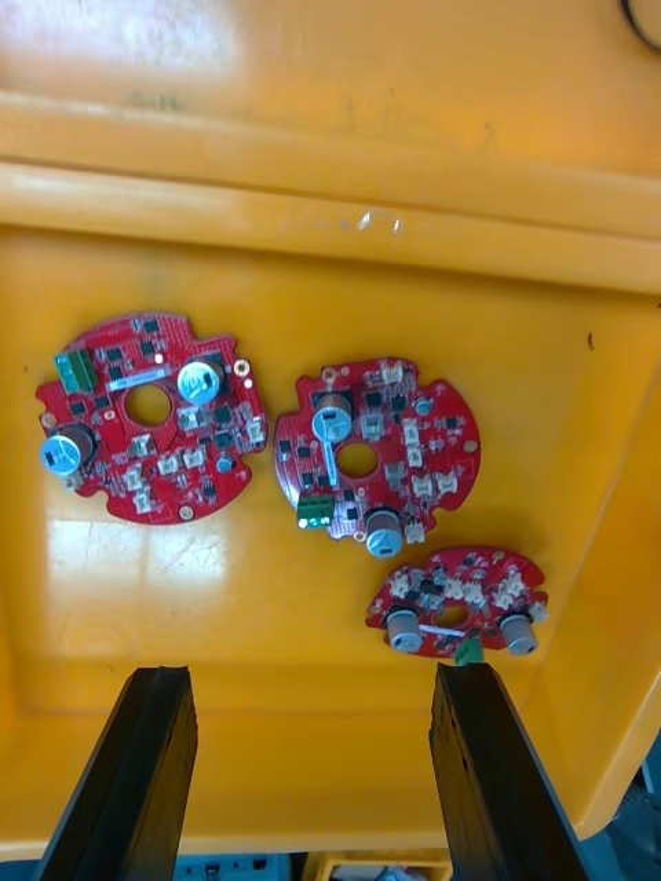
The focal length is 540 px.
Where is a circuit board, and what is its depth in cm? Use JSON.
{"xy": [216, 408], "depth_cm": 22.7}
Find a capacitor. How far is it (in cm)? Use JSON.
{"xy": [384, 533], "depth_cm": 24.2}
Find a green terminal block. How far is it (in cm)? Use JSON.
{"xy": [76, 372], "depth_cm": 21.1}
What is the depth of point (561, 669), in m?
0.309
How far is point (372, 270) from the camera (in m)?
0.216
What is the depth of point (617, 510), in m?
0.269
